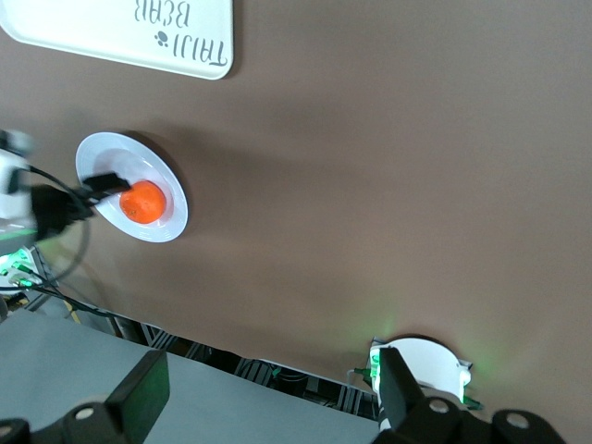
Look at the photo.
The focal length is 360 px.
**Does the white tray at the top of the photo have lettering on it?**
Yes, the tray has lettering on it.

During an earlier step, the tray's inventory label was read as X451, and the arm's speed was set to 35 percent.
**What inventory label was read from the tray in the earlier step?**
The inventory label was read as X451.

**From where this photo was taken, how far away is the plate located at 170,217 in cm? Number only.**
63.8

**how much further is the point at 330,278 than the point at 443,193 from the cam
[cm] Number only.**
15.8

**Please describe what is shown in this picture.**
A round orange object rests on a white dish on a brownish surface, with part of a white tray above, another robotic arm at the left, and dark gripper fingers along the bottom edge.

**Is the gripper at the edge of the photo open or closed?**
It is open.

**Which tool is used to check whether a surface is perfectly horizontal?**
A spirit level is used to check whether a surface is horizontal.

